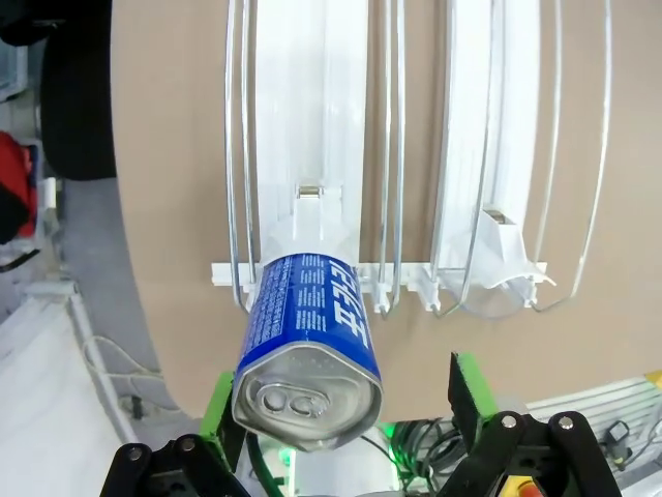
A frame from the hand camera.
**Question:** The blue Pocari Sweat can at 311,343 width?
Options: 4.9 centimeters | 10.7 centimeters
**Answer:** 4.9 centimeters

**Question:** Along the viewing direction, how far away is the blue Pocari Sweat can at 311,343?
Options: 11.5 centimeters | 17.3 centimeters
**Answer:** 11.5 centimeters

